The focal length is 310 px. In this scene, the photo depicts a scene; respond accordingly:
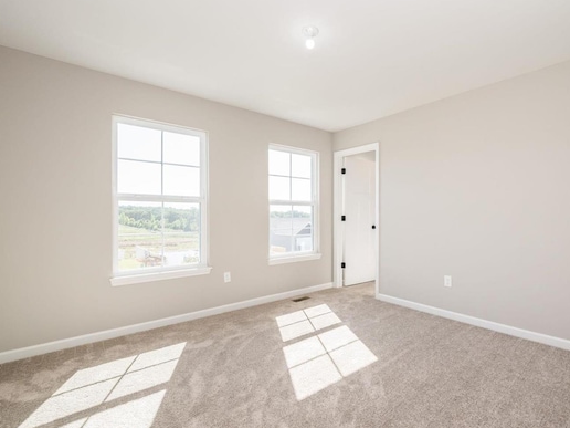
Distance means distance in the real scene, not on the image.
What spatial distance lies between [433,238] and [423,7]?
247 centimetres

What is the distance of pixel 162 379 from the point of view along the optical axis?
90.8 inches

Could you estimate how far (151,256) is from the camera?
11.2 ft

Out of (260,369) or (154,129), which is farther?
(154,129)

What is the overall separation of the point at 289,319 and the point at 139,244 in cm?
179

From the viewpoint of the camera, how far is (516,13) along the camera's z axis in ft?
6.56

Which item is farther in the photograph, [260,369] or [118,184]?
[118,184]

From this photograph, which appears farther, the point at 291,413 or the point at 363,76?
the point at 363,76

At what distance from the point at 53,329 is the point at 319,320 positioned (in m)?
2.47

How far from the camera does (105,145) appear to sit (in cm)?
312

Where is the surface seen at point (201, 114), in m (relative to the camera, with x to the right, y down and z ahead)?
(-0.94, -1.14, 3.71)

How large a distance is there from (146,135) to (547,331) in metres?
4.34

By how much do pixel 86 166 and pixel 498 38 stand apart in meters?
3.62

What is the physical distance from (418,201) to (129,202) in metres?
3.26

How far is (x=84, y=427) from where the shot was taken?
183 cm

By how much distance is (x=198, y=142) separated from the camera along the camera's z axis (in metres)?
3.77

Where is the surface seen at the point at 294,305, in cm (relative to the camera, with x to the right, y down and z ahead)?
(14, 119, 404)

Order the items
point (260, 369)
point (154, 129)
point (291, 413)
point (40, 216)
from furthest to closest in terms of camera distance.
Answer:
point (154, 129) → point (40, 216) → point (260, 369) → point (291, 413)

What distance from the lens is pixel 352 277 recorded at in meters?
5.09

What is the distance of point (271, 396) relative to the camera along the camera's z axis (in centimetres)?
203

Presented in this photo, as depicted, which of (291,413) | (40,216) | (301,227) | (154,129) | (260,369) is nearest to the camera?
(291,413)

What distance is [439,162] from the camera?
3.56 meters

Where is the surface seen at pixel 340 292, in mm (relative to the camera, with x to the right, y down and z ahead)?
(856, 1188, 4643)
